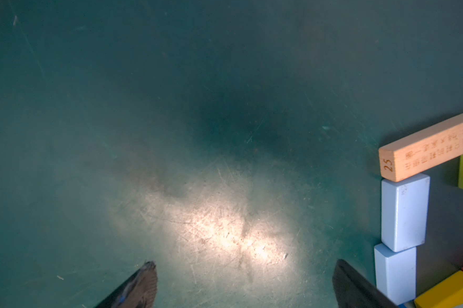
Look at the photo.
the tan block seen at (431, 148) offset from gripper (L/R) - 13.7 cm to the right
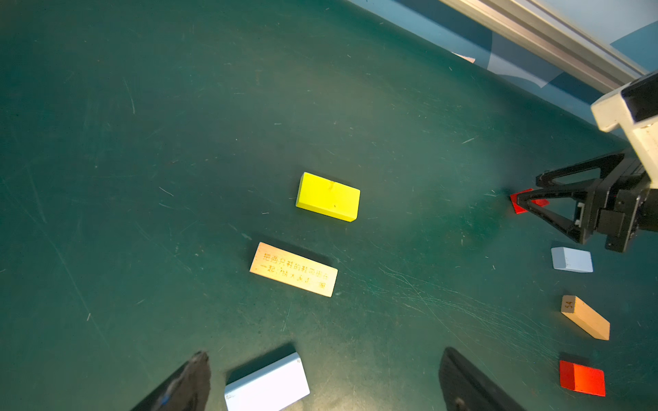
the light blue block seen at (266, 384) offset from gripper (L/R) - 4.6 cm to the left
